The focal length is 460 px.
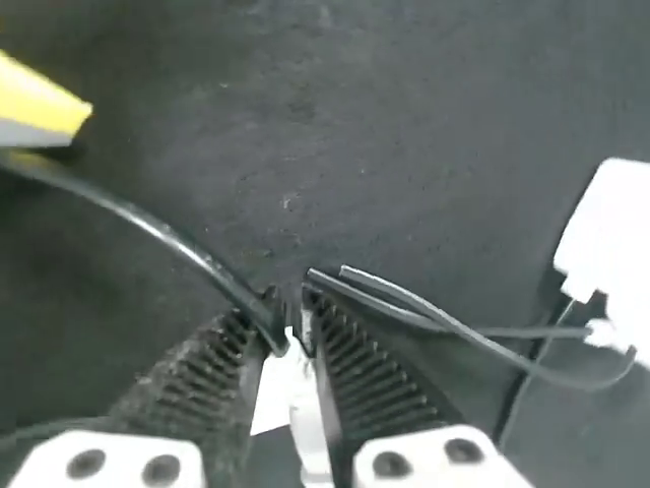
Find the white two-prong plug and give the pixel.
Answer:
(276, 390)

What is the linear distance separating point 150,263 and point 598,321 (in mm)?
187

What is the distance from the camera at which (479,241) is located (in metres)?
0.190

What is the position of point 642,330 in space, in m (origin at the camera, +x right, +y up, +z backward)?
(0.130, -0.038, -0.186)

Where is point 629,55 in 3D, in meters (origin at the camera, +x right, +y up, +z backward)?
(0.127, 0.075, -0.188)

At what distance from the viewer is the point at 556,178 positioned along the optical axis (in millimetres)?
192

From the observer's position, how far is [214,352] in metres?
0.103

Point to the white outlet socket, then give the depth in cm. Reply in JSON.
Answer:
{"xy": [609, 244], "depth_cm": 18.6}

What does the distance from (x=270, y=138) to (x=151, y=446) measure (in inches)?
4.41

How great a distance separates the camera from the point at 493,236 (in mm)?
191

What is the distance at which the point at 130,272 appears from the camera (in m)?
0.161

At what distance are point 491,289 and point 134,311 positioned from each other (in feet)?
0.464

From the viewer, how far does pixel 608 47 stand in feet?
0.609

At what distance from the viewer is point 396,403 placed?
90 mm

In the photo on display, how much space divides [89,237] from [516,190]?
0.532 ft

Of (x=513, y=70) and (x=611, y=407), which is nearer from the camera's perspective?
(x=513, y=70)

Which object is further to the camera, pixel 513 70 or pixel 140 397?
pixel 513 70

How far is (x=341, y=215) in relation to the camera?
17.4 cm

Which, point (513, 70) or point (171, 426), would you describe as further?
point (513, 70)
